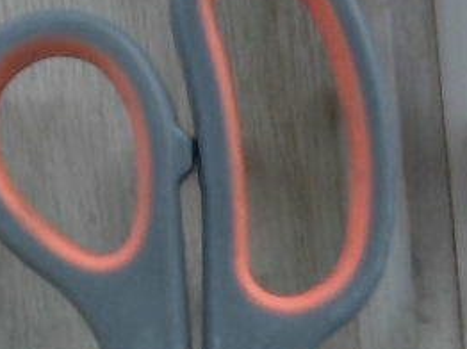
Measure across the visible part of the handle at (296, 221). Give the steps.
Actual span ~ 3.2 cm
Edge pixels: (205, 228), (391, 214)
Apparent span = sqrt((391 - 205)**2 + (228 - 214)**2) = 187 px
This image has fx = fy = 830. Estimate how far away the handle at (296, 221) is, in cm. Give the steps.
Distance = focal length * actual span / apparent span = 830 * 3.2 / 187 = 14.2 cm
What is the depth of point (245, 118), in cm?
20.1
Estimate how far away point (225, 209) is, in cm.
14.1
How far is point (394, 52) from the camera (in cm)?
18.0
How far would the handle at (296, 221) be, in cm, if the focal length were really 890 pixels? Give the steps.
Distance = focal length * actual span / apparent span = 890 * 3.2 / 187 = 15.2 cm
